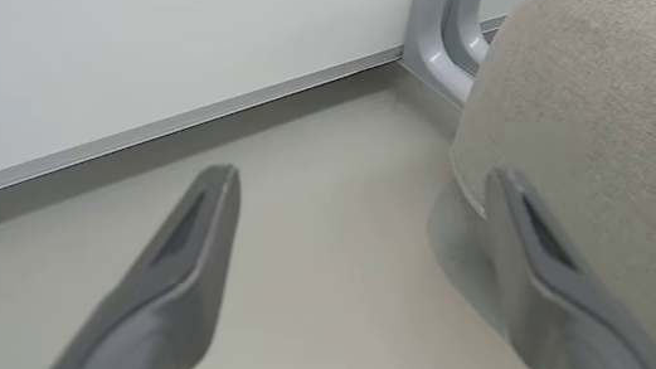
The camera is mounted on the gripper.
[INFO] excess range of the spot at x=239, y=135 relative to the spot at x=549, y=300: 25.4 in
